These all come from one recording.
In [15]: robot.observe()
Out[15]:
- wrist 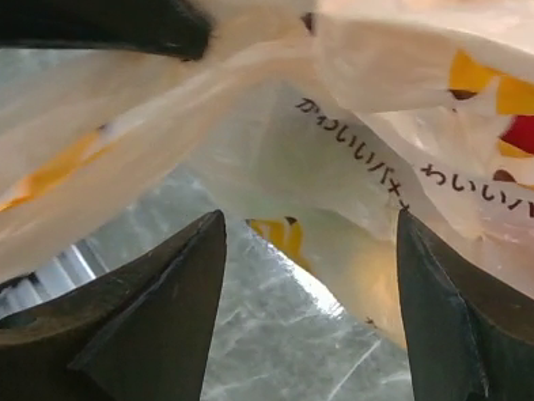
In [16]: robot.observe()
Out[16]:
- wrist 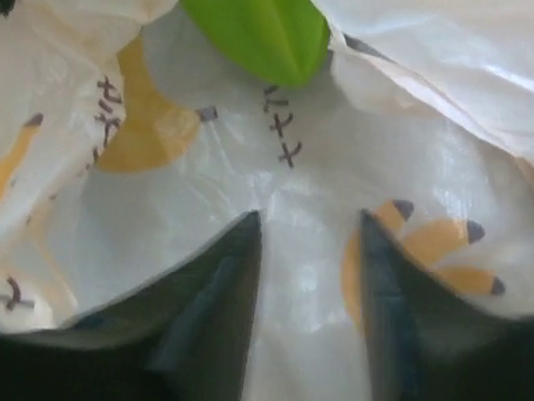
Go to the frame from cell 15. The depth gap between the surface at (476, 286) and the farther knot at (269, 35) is 9 cm.
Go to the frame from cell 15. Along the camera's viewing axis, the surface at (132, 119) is 17 cm out.
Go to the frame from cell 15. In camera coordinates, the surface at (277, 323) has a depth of 36 cm.
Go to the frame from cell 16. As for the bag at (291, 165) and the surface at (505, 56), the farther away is the bag at (291, 165).
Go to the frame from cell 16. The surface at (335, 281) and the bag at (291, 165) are 5 cm apart.
